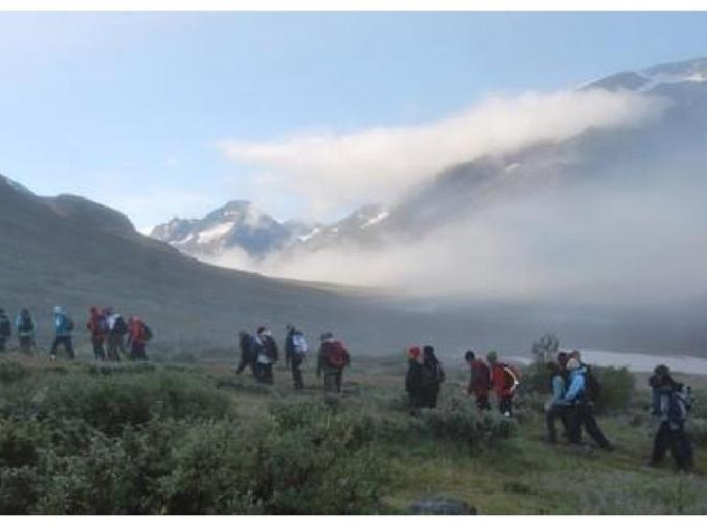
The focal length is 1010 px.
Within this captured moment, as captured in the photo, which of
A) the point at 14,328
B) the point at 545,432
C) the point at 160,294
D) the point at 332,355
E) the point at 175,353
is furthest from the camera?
the point at 160,294

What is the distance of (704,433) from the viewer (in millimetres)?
16972

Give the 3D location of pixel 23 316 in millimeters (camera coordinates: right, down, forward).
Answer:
(-8434, 1328, 26194)

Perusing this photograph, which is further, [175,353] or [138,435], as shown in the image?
[175,353]

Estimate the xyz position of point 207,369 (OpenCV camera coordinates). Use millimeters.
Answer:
(-3324, 2396, 23261)

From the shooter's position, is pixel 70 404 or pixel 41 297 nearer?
pixel 70 404

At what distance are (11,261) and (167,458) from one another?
6967 centimetres

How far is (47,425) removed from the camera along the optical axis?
9.43 metres

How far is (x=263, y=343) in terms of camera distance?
20.8m

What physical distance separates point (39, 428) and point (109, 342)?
1494 centimetres

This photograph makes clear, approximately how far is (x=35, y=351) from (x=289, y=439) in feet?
73.6

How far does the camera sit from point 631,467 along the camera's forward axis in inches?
546

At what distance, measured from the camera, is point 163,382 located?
41.7 feet

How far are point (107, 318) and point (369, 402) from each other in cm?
945

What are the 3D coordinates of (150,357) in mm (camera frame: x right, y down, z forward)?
(-6447, 2932, 32446)

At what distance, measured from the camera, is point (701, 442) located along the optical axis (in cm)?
1687

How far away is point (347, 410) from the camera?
565 inches

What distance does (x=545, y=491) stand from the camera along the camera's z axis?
11.3 meters

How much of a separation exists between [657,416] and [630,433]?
106 inches

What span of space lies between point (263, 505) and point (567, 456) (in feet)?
25.5

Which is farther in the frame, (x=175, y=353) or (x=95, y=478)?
(x=175, y=353)

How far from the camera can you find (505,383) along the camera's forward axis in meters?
16.2

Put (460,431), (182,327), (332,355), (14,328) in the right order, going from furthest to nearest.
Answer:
(182,327) → (14,328) → (332,355) → (460,431)
